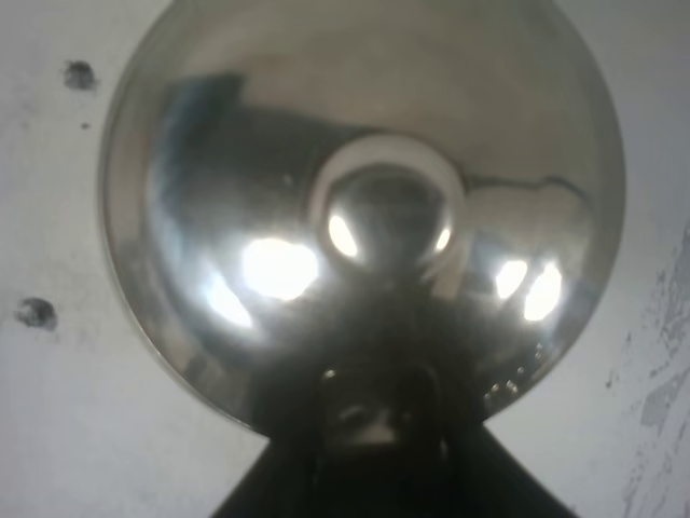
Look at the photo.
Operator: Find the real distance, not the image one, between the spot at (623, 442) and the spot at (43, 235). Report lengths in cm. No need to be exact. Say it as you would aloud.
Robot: Nineteen centimetres.
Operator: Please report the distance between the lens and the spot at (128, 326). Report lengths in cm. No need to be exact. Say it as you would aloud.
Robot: Twenty centimetres.
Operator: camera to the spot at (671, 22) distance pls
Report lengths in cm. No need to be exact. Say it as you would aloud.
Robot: Twenty-one centimetres.
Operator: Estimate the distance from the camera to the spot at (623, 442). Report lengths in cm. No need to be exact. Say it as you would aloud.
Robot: Twenty-one centimetres.
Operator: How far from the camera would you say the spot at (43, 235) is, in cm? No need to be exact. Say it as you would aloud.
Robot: Twenty centimetres.
